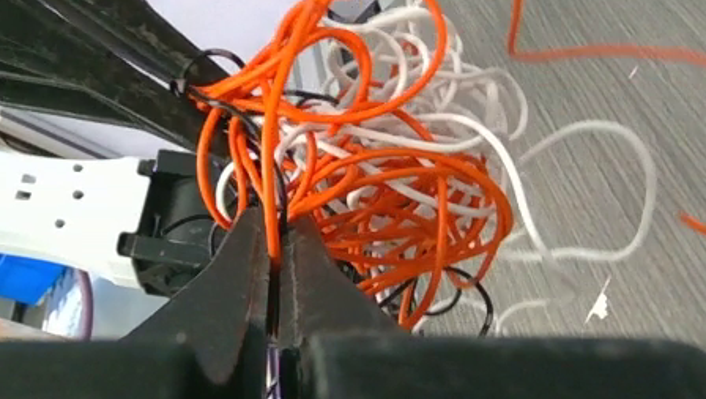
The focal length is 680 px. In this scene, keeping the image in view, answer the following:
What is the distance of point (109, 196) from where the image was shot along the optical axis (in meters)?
0.361

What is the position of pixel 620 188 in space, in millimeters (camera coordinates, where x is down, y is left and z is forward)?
(-6, -127, 341)

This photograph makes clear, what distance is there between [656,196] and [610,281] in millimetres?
44

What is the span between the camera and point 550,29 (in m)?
0.412

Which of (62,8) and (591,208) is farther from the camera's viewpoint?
(591,208)

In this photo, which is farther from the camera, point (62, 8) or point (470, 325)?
point (470, 325)

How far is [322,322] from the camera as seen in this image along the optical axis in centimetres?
8.6

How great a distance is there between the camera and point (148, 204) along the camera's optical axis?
0.363 meters

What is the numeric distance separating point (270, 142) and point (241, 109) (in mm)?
30

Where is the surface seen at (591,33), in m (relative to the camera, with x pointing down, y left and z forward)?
(-0.093, -0.132, 0.387)

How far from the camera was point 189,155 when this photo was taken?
0.376 m

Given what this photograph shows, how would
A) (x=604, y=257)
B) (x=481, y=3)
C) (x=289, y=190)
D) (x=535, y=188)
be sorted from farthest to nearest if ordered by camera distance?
(x=481, y=3) > (x=535, y=188) > (x=604, y=257) > (x=289, y=190)

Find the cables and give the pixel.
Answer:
(401, 183)

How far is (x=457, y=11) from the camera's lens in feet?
1.600

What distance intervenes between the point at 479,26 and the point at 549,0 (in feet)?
0.177

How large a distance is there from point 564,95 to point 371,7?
27.2 cm

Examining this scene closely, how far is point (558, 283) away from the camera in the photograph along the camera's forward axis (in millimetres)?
347

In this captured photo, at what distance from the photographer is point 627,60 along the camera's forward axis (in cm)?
36.2
